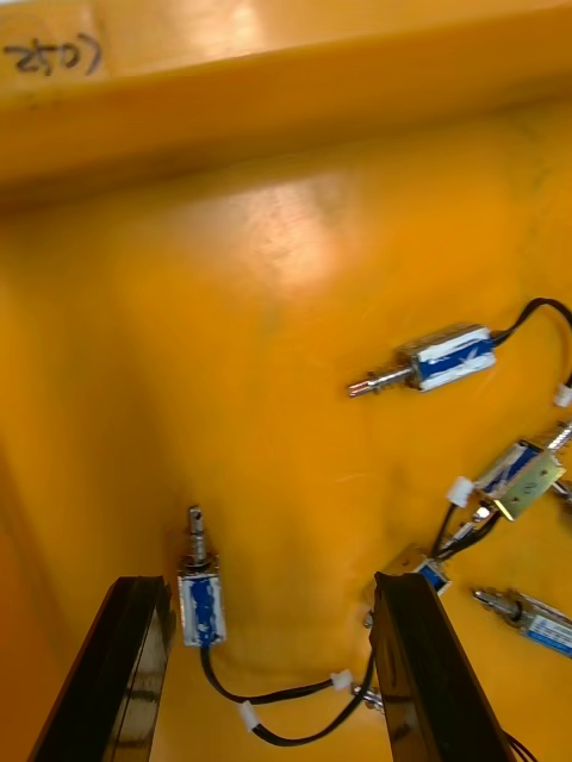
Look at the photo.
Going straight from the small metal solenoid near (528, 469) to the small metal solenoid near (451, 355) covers 6 cm.
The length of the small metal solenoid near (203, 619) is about 5 cm.
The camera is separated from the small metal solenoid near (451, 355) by 16 cm.
